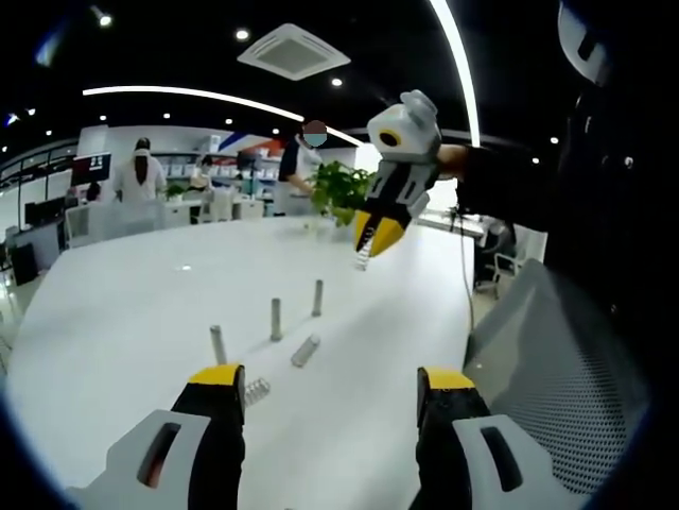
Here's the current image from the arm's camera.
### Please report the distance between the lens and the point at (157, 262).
47 cm

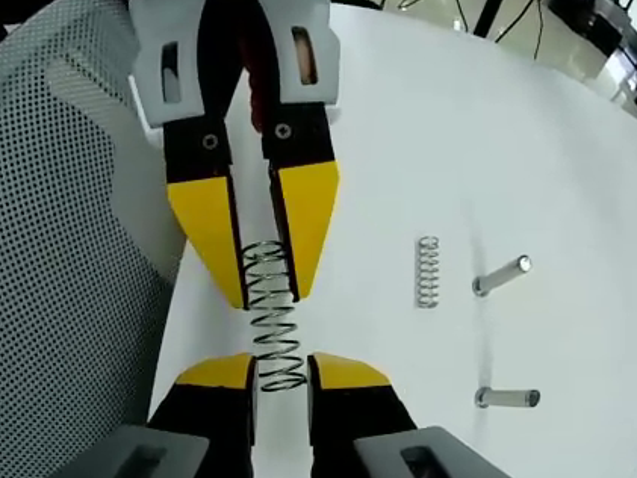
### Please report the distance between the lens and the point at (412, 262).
23 cm

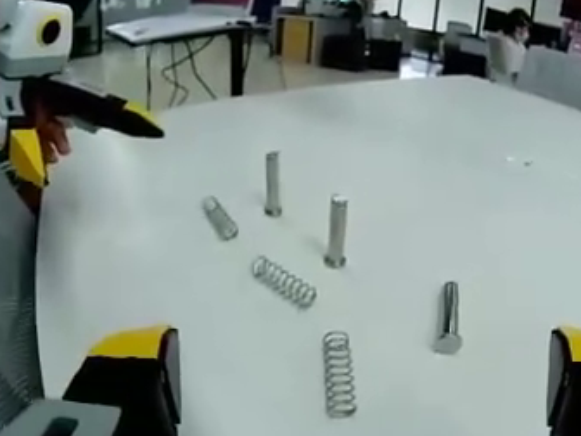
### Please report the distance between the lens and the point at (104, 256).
28 cm

